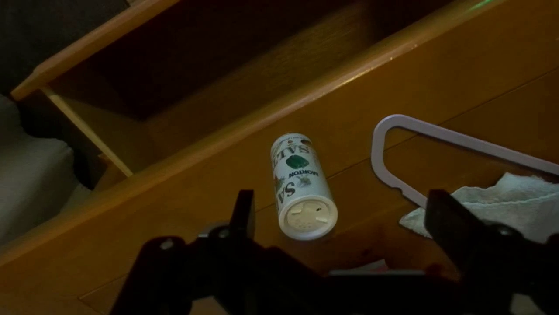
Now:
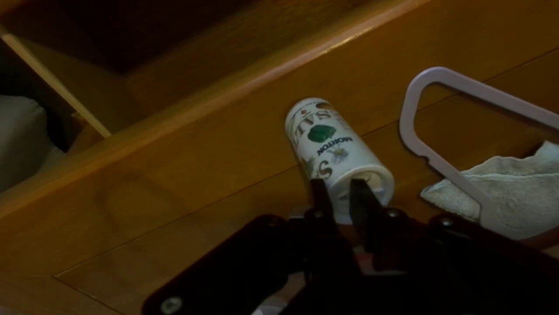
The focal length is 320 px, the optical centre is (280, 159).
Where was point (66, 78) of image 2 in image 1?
[97, 127]
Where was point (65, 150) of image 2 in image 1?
[91, 187]
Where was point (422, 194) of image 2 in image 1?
[400, 221]
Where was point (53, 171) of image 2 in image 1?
[85, 205]
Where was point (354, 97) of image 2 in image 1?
[330, 140]
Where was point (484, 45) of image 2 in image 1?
[434, 96]
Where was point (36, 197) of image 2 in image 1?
[71, 227]
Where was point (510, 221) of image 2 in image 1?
hidden
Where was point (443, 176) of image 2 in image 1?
[418, 205]
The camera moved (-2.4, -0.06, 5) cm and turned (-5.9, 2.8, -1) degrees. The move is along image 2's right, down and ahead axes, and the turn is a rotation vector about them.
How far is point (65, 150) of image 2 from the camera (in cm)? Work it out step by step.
Match in image 1: (91, 187)
Lens distortion: small
With the camera's turn undone = (91, 187) rotated by (5.9, -2.8, 1) degrees = (70, 151)
Disparity in x = 70 − 65 = 5 px, too small to triangulate
Depth ≈ 122.8 cm
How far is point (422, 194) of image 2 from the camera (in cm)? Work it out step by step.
Match in image 1: (400, 221)
Lens distortion: small
With the camera's turn undone = (400, 221) rotated by (5.9, -2.8, 1) degrees = (380, 188)
Disparity in x = 380 − 422 = -42 px
Pixels from centre = 380 − 280 = 100 px
Depth = (focal length × move right − pixels from centre × move ahead) ÷ disparity = (320 × (-2.4) − 100 × 5) ÷ (-42) = (-768 − 500) ÷ (-42) = -1268 ÷ (-42) = 30.2 cm
